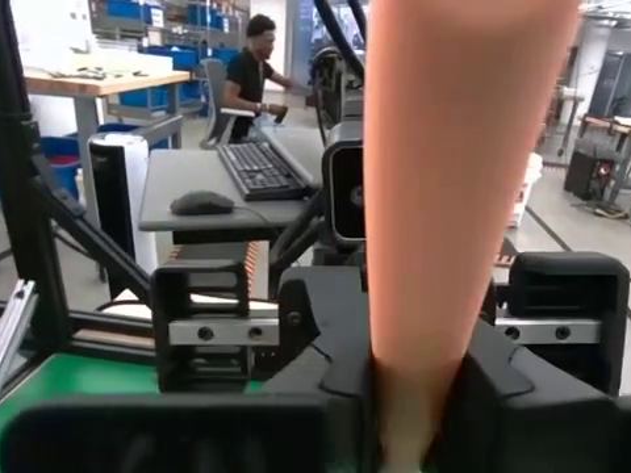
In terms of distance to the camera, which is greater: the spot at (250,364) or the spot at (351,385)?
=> the spot at (250,364)
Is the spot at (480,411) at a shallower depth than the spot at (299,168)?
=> yes
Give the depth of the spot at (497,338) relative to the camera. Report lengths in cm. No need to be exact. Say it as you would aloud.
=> eight centimetres
